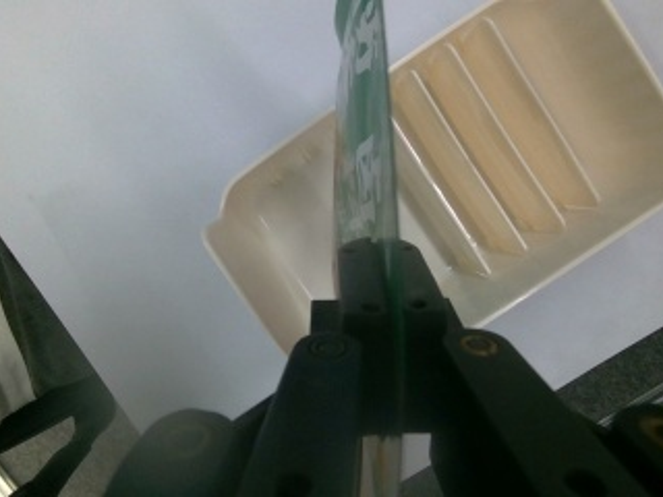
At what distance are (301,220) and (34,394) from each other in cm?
40.4

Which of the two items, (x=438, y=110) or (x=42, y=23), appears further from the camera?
(x=42, y=23)

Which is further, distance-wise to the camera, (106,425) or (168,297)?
(106,425)

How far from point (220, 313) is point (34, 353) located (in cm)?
26.3

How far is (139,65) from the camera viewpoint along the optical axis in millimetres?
312

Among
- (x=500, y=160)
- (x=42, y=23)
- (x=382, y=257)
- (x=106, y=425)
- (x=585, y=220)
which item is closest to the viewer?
(x=382, y=257)

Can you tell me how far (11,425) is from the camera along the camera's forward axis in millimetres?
547

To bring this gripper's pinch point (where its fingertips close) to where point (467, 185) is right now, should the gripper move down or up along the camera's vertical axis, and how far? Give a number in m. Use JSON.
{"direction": "up", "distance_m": 0.048}

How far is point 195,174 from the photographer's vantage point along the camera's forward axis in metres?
0.321

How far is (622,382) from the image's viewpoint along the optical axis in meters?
1.099

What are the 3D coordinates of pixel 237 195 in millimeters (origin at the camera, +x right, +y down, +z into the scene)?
(-61, -34, 292)

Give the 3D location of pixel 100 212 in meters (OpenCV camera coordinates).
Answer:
(-0.168, -0.026, 0.327)

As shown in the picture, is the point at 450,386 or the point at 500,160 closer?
the point at 450,386

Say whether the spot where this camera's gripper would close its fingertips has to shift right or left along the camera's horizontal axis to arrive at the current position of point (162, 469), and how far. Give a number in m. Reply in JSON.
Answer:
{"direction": "left", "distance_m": 0.029}

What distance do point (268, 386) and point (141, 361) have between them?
0.098 m

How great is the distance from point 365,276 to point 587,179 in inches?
9.16

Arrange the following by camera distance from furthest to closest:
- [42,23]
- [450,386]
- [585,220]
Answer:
1. [42,23]
2. [585,220]
3. [450,386]

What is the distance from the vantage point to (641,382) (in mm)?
1100

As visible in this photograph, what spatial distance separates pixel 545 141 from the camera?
0.890 feet

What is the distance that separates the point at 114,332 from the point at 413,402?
0.317 meters

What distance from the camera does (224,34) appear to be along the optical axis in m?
0.308

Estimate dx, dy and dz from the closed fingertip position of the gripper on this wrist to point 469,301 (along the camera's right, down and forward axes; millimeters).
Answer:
(73, 25, 156)

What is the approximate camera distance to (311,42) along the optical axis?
1.006 feet

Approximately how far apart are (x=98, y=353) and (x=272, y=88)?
0.236m

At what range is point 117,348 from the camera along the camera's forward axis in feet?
1.117

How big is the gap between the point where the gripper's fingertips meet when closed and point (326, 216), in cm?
20.9

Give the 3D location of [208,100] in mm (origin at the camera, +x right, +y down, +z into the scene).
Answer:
(-86, -103, 314)
